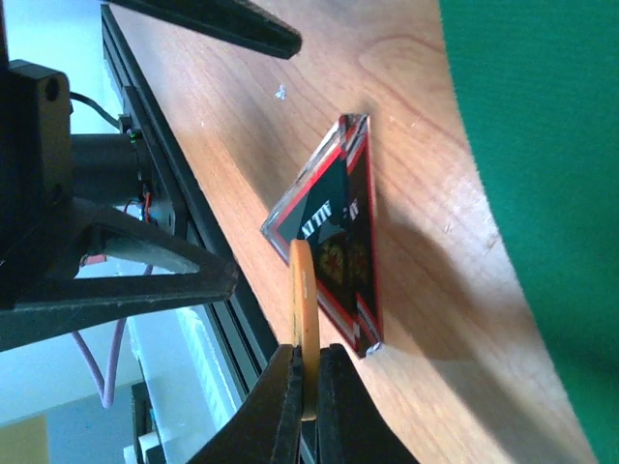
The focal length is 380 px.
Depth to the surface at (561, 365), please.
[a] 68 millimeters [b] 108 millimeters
a
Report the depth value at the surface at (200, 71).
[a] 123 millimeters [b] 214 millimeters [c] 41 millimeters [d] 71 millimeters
b
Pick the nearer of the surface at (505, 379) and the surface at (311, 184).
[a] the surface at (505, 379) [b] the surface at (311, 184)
a
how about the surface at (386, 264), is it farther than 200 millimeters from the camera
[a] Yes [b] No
b
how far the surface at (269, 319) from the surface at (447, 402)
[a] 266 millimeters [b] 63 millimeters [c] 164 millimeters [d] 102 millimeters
d
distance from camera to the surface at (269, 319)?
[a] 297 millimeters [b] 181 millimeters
b
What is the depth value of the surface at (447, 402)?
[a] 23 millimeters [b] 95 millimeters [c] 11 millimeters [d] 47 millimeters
b
